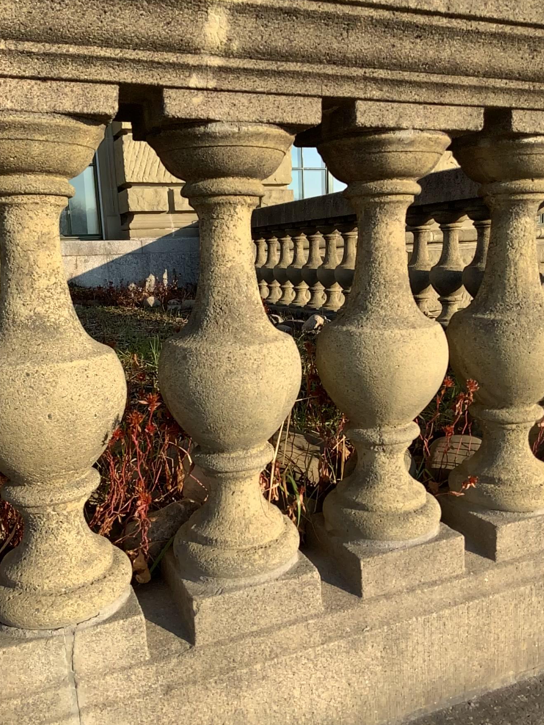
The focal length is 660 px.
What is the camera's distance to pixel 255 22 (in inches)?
28.7

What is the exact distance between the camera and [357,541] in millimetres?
1009

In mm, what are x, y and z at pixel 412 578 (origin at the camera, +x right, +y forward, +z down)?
(215, 1008, 329)

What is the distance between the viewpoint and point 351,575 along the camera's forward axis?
1029mm

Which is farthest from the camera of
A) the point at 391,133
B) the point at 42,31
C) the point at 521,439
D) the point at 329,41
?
the point at 521,439

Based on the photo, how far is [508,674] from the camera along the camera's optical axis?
1087mm

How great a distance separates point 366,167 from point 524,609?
748 millimetres

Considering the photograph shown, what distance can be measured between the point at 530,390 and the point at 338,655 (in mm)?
512

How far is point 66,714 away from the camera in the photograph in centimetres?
80

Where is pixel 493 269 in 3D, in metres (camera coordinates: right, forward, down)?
(0.37, 1.08, -0.15)

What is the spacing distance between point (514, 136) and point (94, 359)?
0.69 m

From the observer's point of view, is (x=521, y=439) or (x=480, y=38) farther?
(x=521, y=439)

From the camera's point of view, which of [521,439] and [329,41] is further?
[521,439]

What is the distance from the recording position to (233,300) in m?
0.87

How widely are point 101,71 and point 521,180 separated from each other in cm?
66

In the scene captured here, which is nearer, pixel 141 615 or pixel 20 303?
pixel 20 303

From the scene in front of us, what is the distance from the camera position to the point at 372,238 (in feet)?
3.18

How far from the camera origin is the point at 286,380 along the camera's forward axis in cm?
89

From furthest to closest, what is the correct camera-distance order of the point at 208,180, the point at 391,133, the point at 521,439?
the point at 521,439 → the point at 391,133 → the point at 208,180

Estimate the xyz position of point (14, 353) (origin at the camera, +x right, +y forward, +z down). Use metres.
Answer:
(-0.30, 0.77, -0.01)

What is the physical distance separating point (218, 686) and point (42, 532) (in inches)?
12.1

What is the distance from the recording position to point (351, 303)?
998mm

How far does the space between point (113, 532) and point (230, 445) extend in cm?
33
